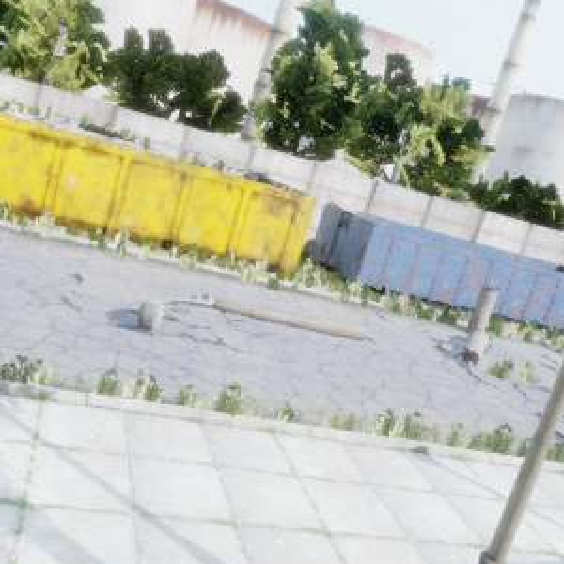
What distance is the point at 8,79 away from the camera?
21513mm

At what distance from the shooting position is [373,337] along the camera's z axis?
48.5 ft

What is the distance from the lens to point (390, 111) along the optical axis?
33.3 m

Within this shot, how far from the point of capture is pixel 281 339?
12385mm

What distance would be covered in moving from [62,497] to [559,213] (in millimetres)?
34995

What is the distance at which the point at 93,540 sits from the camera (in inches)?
201

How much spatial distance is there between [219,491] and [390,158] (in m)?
29.5

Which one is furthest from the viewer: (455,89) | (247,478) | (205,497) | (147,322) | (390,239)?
(455,89)

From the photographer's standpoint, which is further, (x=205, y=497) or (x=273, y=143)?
(x=273, y=143)

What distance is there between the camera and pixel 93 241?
15.5 metres

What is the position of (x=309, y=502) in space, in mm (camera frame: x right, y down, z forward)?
(272, 2408, 6752)

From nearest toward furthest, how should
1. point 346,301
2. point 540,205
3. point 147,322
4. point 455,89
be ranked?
point 147,322 < point 346,301 < point 455,89 < point 540,205

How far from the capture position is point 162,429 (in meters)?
7.30

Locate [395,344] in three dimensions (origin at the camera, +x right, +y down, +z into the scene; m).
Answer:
(2.67, 1.47, 14.72)

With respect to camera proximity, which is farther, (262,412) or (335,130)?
(335,130)

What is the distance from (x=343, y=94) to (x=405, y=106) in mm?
7475

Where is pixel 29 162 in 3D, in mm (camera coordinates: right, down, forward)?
(-6955, -3291, 15884)

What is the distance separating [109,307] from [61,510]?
600 cm

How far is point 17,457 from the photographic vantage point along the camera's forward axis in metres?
5.86

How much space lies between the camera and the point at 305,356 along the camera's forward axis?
11.8 m

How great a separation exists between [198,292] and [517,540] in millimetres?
8523

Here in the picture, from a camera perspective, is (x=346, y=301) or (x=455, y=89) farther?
(x=455, y=89)

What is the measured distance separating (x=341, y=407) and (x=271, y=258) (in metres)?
9.47
